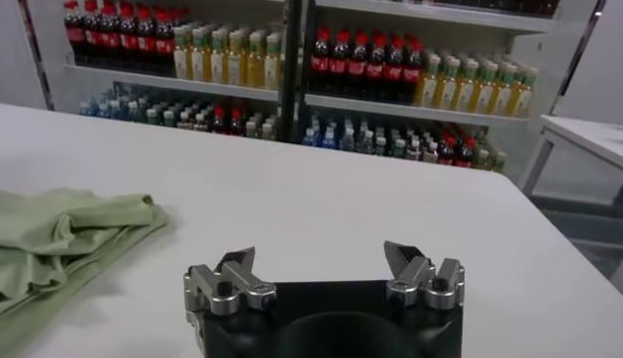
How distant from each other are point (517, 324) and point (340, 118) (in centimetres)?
127.6

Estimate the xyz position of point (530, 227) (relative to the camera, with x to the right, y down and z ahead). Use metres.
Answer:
(0.324, 0.072, 0.479)

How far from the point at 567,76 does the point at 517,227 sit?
96.1 centimetres

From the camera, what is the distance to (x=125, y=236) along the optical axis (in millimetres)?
361

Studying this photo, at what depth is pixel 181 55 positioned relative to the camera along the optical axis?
1.294m

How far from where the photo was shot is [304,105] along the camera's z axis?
1311mm

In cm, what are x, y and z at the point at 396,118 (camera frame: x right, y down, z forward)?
(40.6, -28.9, 156.0)

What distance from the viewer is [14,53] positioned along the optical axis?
6.495 feet

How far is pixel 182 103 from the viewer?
152.2cm

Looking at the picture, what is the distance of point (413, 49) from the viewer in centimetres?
123.2

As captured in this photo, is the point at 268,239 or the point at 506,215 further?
the point at 506,215

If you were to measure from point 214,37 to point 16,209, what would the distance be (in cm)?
105.7

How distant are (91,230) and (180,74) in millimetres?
1110

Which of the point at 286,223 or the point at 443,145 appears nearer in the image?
the point at 286,223

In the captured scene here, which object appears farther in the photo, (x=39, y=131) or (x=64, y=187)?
(x=39, y=131)

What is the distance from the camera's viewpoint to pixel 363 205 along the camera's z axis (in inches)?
18.87

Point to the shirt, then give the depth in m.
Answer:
[62, 238], 0.338 m

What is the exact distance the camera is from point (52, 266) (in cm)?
31.1
